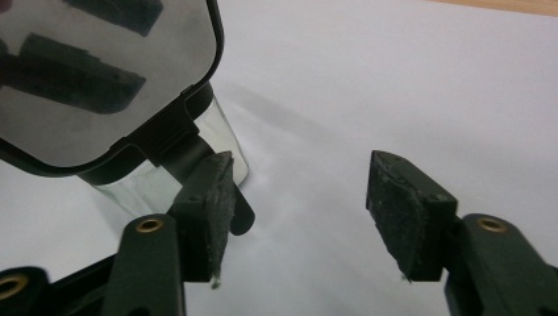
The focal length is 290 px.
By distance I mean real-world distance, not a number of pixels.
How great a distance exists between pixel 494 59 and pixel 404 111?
0.269 ft

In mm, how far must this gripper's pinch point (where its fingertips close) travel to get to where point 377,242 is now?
67

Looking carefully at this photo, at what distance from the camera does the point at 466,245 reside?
0.062 m

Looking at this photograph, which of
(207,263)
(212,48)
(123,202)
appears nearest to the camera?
(207,263)

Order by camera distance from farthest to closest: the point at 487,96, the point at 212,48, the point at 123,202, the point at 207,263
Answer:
the point at 487,96 > the point at 123,202 > the point at 212,48 > the point at 207,263

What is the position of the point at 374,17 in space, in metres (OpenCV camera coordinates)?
(0.093, -0.135, 0.276)

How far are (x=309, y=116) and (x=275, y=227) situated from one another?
89 millimetres

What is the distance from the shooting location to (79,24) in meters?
0.066

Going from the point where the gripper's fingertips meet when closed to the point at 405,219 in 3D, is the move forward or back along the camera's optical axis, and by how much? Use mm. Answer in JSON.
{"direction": "back", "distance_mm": 37}

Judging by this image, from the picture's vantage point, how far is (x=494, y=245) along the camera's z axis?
0.198 ft

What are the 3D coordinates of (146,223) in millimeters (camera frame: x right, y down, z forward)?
(-31, 16, 68)

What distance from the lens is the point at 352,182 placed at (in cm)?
17.2

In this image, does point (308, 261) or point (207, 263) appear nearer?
point (207, 263)

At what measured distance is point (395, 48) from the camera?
0.240 metres

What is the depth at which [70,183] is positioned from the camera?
225 millimetres

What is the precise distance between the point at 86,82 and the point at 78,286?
5.0 cm

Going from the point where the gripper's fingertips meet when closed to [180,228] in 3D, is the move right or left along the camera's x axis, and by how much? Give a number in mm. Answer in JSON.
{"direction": "left", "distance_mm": 32}

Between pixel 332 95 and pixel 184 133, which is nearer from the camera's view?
pixel 184 133

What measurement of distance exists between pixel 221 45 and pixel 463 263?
0.316 ft

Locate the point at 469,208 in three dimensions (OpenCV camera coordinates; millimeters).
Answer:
(99, 27, 147)

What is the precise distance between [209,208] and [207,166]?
0.022 metres

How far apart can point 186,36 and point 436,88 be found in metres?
0.182

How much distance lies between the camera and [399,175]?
3.19 inches

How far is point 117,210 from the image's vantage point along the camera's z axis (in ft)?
0.651

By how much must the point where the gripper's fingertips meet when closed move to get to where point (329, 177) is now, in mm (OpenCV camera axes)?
(23, 6, 65)

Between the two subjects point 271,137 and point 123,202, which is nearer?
point 123,202

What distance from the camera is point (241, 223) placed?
0.134m
